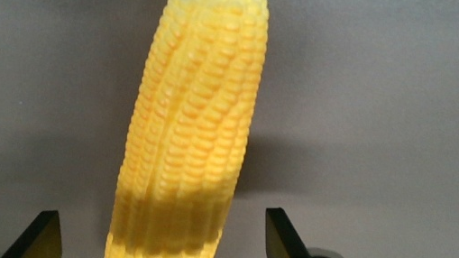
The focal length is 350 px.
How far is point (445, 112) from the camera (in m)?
0.15
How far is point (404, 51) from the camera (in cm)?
14.5
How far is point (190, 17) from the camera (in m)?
0.11
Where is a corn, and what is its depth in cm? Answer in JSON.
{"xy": [188, 134], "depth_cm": 12.0}
